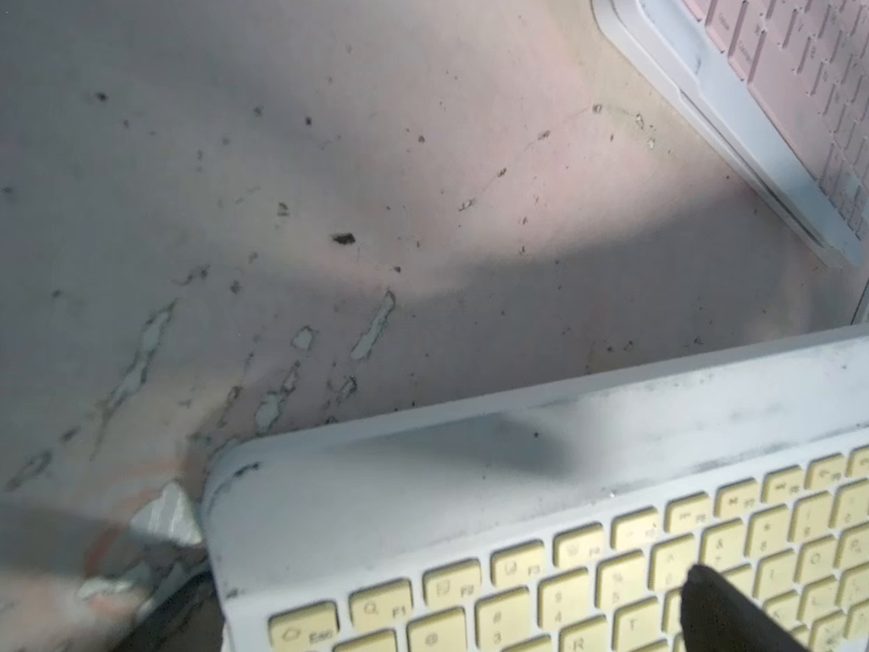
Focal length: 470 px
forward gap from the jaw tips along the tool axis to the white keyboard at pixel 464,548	0.9 centimeters
